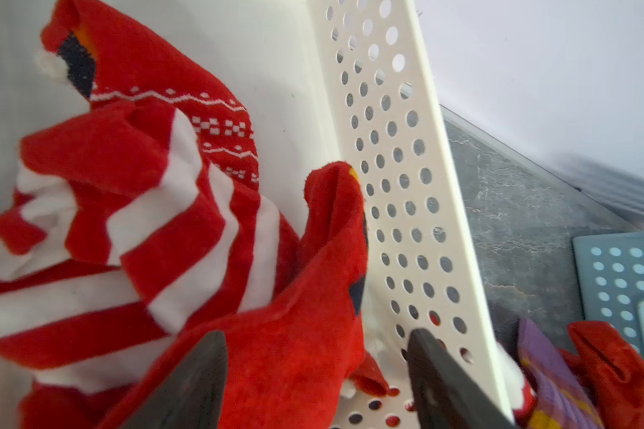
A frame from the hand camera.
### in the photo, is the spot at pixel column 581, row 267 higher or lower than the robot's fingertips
higher

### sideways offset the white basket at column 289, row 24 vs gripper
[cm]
left 1.6 centimetres

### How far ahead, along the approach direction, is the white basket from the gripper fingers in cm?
16.9 centimetres

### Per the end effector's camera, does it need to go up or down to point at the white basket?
up

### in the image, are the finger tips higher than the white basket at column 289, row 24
no

